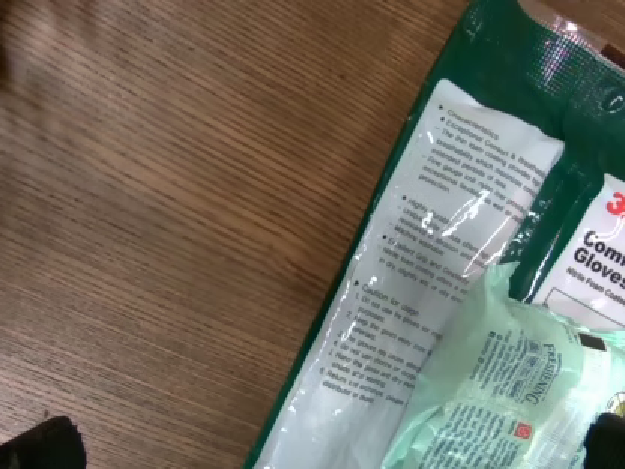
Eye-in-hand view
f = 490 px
Suppose the pale green packet at x=525, y=375 gets flicked horizontally so it crosses the whole picture before leaving. Does it go left or right?

Left.

Which way should the green glove package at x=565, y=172 be pushed to move it toward the middle of the photo, right or left?

Left.

If you pan a magnifier upward starting at the photo's bottom edge, which of the pale green packet at x=525, y=375 or the green glove package does it pass over first?

The pale green packet.

If the image were mirrored left to right before planning, on which side, right or left, would the green glove package appear?

Left.

